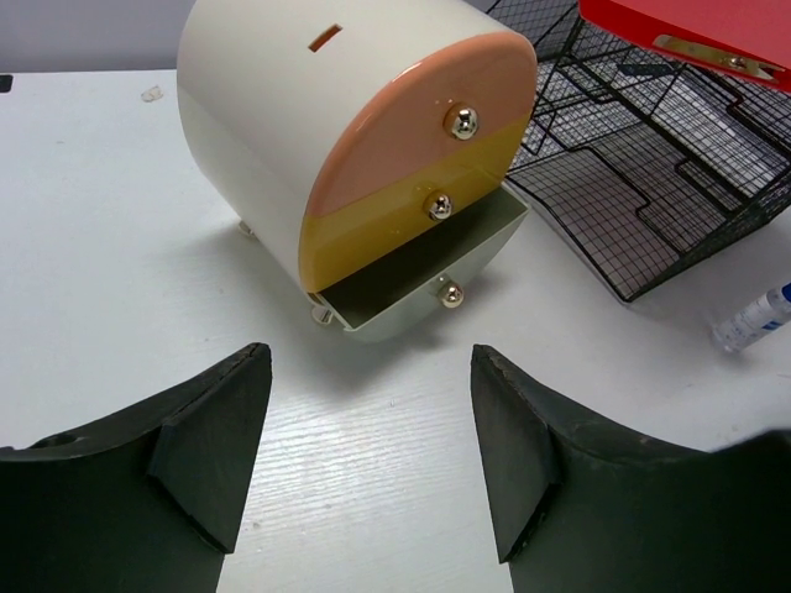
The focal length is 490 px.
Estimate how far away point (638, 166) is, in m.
0.652
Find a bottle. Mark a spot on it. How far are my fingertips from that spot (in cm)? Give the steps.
Where the fingertips would meet: at (368, 355), depth ≈ 14.9 cm
Bottle: at (768, 314), depth ≈ 45.1 cm
Ahead = object depth - fingertip depth = 45.1 - 14.9 = 30.2 cm
Right of the fingertips ≈ 36.4 cm
Down from the fingertips ≈ -0.4 cm
Straight-line distance = √(ahead² + right² + down²) = √(30.2² + 36.4² + (-0.4)²) = 47.3 cm
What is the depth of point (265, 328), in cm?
44.3
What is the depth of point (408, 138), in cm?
29.4
